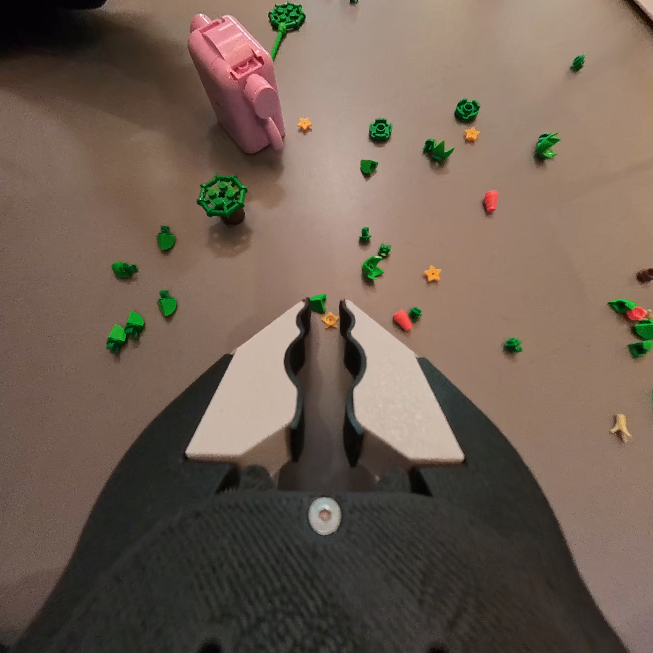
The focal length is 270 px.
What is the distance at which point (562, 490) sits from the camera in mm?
135

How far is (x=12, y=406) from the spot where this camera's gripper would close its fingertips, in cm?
18.7

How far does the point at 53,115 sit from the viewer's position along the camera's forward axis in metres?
0.207

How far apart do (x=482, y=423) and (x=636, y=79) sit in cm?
30.1

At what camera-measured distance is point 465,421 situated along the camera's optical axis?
72 millimetres

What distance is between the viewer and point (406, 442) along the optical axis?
2.63 inches

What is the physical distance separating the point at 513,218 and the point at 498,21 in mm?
178

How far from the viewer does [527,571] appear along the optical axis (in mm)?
43

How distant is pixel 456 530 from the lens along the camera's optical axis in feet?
0.158

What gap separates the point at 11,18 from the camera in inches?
8.78

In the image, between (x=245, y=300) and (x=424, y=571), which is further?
(x=245, y=300)

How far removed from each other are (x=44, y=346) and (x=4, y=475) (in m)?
0.070

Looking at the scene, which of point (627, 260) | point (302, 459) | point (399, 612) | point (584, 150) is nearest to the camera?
point (399, 612)

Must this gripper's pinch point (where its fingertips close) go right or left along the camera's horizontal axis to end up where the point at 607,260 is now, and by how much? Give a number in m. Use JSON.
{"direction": "right", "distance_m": 0.168}

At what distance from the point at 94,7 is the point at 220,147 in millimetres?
162

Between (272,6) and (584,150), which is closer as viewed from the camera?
(584,150)

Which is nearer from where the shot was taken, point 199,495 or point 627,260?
point 199,495

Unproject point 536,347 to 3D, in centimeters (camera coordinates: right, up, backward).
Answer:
(11.8, -1.2, -15.3)

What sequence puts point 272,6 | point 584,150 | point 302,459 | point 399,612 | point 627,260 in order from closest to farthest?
1. point 399,612
2. point 302,459
3. point 627,260
4. point 584,150
5. point 272,6

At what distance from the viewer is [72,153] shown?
0.198 m

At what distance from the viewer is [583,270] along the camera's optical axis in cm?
16.3

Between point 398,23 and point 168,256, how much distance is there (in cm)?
25.7

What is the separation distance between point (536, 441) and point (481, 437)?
10.6 cm

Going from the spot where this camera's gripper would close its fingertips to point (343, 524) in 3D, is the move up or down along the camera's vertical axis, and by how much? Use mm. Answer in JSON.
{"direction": "down", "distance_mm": 50}

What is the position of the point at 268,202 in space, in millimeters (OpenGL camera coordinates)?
(-39, 83, -183)

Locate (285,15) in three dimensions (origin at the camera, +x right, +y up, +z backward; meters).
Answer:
(-0.033, 0.248, -0.219)

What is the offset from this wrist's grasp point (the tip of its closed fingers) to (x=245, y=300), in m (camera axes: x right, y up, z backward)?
(-0.049, 0.001, -0.014)
